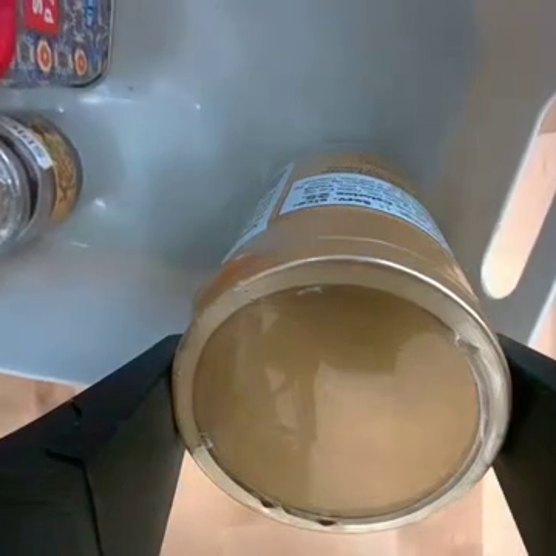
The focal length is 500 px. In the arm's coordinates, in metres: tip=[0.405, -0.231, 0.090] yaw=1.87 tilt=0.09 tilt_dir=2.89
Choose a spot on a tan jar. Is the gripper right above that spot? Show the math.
Tan jar: at (331, 403)
Where the gripper would land: (339, 359)
Offset right in the image ≈ -0.005 m
Offset up in the image ≈ 0.003 m
Image right, in the arm's axes = (cos(yaw), sin(yaw)) = (cos(1.87), sin(1.87)) = (-0.295, 0.956)
Image up, in the arm's axes = (-sin(yaw), cos(yaw)) = (-0.956, -0.295)
Move = offset right · image right + offset up · image up = -0.005 · (-0.295, 0.956) + 0.003 · (-0.956, -0.295) = (-0.001, -0.006) m
Goal = tip + move = (0.405, -0.231) + (-0.001, -0.006) = (0.404, -0.237) m
Distance to move = √((-0.001)² + (-0.006)²) = 0.006 m
Lined up (within 0.02 m)? 0.006 < 0.02, so yes
